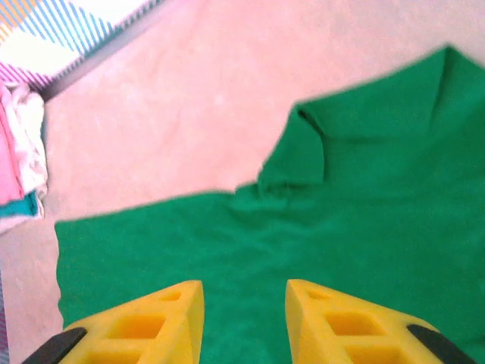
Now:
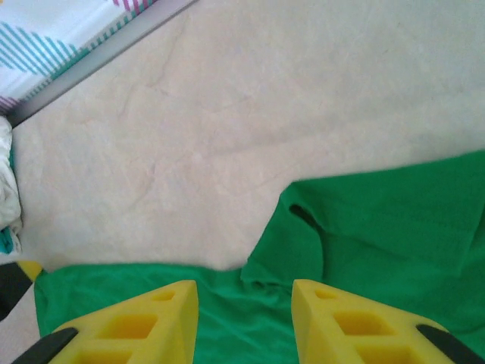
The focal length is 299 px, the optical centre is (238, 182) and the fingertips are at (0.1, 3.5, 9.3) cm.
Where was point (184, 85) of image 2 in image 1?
[208, 41]
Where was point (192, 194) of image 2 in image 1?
[213, 131]
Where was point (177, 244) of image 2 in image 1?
[198, 176]
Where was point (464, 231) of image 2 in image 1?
[426, 105]
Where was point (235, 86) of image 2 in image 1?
[251, 36]
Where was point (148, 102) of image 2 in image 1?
[177, 61]
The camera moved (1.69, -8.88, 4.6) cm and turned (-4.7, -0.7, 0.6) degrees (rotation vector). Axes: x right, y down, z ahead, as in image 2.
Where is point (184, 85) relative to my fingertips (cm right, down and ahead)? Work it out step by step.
Same point in image 1: (208, 41)
Lens distortion: small
Corrected for the turn = (208, 41) rotated by (4.7, 0.7, -0.6) degrees = (209, 10)
Disparity in y = 10 - 85 = -75 px
Pixels from centre = 10 - 182 = -172 px
Depth = (focal length * move down - pixels from centre * move ahead) / disparity = (299 * (-8.88) - (-172) * 4.6) / (-75) = (-2655.12 - (-791.2)) / (-75) = -1863.92 / (-75) = 24.9 cm
Right of the camera: about -4.6 cm
Down from the camera: about -8.2 cm
From the fingertips = (right, down, depth) - fingertips = (-4.6, -8.2, 24.9) - (0.1, 3.5, 9.3) = (-4.7, -11.7, 15.6) cm
Is that point where the fingertips would close? no
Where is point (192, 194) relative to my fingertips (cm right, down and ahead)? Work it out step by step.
Same point in image 1: (213, 131)
Lens distortion: small
Corrected for the turn = (213, 131) rotated by (4.7, 0.7, -0.6) degrees = (216, 106)
Disparity in y = 106 - 194 = -88 px
Pixels from centre = 106 - 182 = -76 px
Depth = (focal length * move down - pixels from centre * move ahead) / disparity = (299 * (-8.88) - (-76) * 4.6) / (-88) = (-2655.12 - (-349.6)) / (-88) = -2305.52 / (-88) = 26.2 cm
Right of the camera = (x - centre x) * depth / focal length = (192 - 238) * 26.2 / 299 = -4.0 cm
Down from the camera = (y - centre y) * depth / focal length = (194 - 182) * 26.2 / 299 = 1.1 cm
From the fingertips = (right, down, depth) - fingertips = (-4.0, 1.1, 26.2) - (0.1, 3.5, 9.3) = (-4.1, -2.4, 16.9) cm
Is that point where the fingertips would close? no
